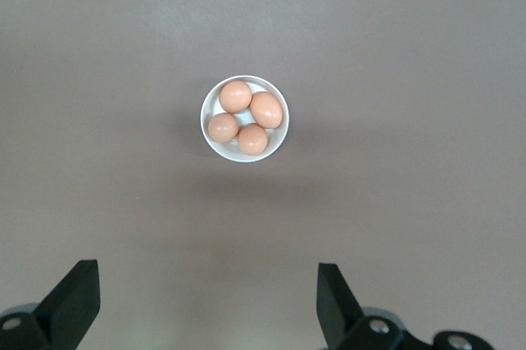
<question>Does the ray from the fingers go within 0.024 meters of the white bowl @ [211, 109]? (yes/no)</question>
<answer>no</answer>
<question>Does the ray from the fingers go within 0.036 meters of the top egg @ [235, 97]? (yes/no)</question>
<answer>no</answer>
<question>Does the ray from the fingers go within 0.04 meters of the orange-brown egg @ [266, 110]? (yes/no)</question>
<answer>no</answer>
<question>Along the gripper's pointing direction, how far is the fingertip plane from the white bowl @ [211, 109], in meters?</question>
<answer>around 0.369 meters</answer>
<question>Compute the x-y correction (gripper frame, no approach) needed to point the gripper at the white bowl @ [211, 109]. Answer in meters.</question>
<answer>0.021 meters left and 0.054 meters up</answer>
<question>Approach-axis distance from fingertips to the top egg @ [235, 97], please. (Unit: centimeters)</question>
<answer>around 34.4 centimeters</answer>
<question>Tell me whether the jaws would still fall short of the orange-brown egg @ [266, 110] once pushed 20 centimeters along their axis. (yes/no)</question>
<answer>yes</answer>
